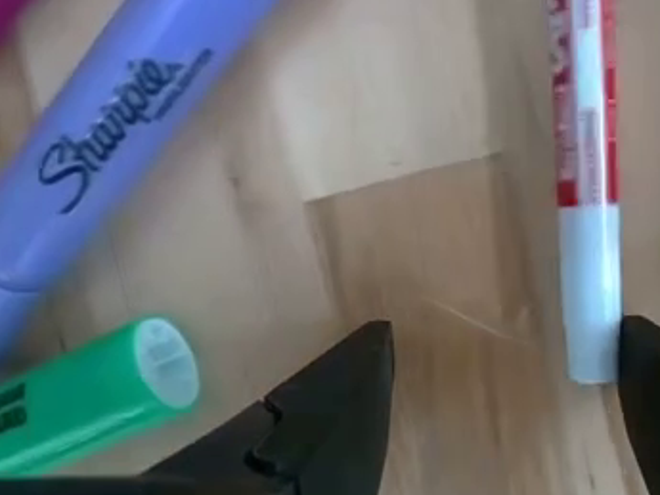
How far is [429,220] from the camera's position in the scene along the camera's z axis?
0.10 meters

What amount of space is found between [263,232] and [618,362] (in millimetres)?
63

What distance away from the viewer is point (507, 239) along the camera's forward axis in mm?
98

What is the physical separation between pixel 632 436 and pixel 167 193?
0.09 meters

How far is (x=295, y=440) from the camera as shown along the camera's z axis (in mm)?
67

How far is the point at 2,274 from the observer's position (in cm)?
10.4

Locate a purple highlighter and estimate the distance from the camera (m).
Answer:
(115, 134), 0.097 m

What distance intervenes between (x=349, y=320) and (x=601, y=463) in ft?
0.16

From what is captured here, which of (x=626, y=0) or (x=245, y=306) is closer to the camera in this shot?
(x=626, y=0)

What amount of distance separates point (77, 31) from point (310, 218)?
0.165 ft

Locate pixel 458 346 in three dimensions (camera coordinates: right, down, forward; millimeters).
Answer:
(21, 17, 102)

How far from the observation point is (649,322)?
0.303 feet

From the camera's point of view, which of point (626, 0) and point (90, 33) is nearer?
point (626, 0)

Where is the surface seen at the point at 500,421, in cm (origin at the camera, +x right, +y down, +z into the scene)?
(2.9, 2.9, 10.1)

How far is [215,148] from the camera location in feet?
0.36

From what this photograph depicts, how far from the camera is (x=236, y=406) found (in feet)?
0.37

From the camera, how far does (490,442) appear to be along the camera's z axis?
10.2cm

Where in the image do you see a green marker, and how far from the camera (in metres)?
[20,419], 0.105 metres

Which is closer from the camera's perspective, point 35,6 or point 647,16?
point 647,16
